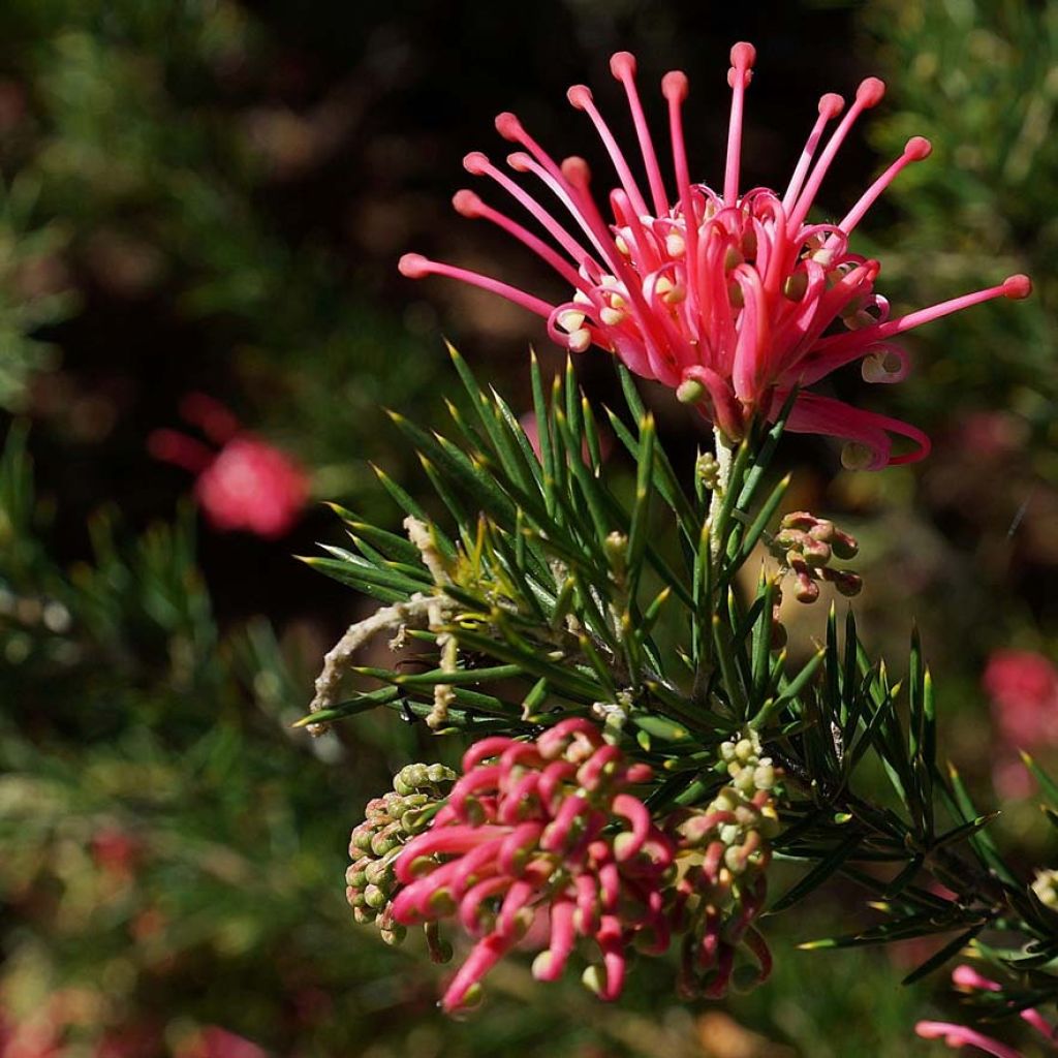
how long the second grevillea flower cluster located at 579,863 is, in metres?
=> About 0.03 m, I think.
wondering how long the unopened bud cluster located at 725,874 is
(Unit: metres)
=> around 0.02 m
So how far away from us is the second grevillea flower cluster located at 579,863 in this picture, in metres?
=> 0.15 m from the camera.
